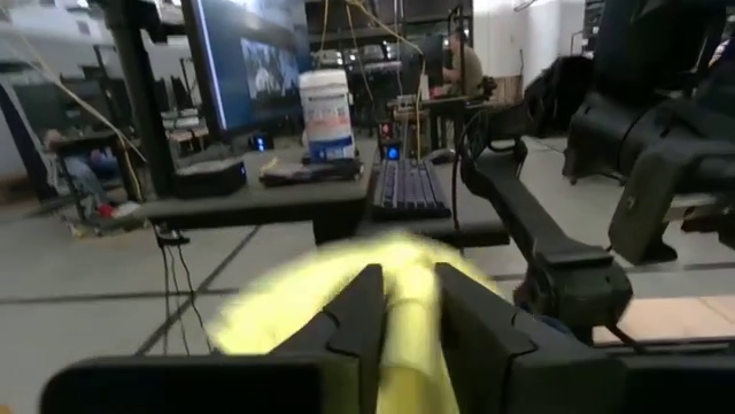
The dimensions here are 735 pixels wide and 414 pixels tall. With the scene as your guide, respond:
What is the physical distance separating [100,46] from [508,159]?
5078 mm

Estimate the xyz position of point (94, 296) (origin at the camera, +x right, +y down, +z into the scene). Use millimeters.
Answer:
(-1823, 556, 2433)

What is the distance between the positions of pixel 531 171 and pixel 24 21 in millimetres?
5499

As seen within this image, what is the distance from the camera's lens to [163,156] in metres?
0.735

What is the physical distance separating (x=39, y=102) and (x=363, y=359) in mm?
4530

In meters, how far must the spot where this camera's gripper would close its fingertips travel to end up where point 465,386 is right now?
0.037

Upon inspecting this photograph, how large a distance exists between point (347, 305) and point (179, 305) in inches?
98.01

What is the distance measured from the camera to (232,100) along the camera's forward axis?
63.4 centimetres

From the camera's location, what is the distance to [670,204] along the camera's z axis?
17.0cm

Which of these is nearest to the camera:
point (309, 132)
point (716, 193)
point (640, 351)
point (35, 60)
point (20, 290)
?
point (716, 193)

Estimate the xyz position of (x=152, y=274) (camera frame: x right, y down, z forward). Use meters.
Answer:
(-1.569, 0.448, 2.654)

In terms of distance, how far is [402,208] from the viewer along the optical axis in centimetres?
65.0

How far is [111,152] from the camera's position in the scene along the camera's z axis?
12.391ft

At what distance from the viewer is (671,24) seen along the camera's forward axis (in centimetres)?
20.6

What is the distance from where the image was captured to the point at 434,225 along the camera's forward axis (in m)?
0.612

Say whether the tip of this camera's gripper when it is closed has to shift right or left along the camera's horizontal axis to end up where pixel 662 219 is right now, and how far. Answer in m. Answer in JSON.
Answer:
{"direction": "right", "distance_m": 0.127}

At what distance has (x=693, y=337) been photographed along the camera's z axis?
37.7 centimetres

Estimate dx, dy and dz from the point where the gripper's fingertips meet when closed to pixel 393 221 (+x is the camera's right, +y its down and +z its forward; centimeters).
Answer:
(3.0, -0.2, 54.7)

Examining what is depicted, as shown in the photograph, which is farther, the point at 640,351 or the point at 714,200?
the point at 640,351

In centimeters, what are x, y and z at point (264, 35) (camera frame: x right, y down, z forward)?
(-22.4, -37.3, 78.1)

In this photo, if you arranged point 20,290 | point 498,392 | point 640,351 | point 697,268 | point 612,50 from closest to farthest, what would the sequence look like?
point 498,392, point 612,50, point 640,351, point 697,268, point 20,290

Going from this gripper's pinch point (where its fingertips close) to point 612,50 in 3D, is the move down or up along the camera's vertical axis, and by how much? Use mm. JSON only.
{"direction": "up", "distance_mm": 119}

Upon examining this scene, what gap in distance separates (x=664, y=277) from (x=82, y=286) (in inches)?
142.75

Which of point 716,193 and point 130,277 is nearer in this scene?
point 716,193

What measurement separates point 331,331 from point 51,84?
453.7 centimetres

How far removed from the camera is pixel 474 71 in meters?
3.757

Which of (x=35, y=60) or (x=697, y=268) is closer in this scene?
(x=697, y=268)
